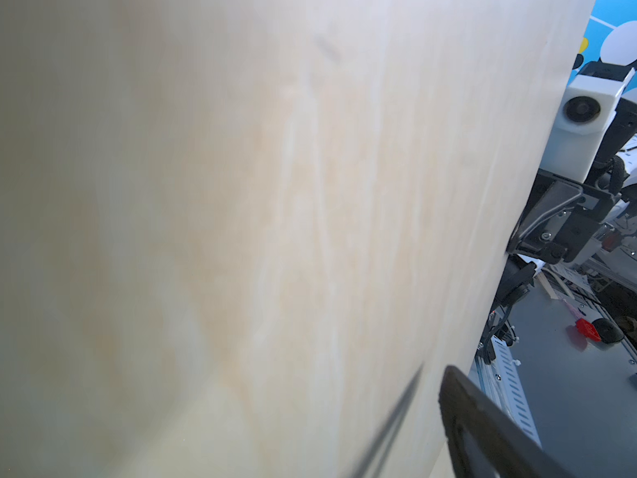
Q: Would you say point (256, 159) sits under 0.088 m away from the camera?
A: Yes
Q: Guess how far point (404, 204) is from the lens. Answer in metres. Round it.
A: 0.06 m
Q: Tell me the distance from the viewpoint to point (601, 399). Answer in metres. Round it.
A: 0.56 m
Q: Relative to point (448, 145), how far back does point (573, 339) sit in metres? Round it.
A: 0.60 m
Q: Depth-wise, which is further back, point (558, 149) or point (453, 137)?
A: Point (558, 149)
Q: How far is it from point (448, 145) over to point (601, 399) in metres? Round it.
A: 0.78 m
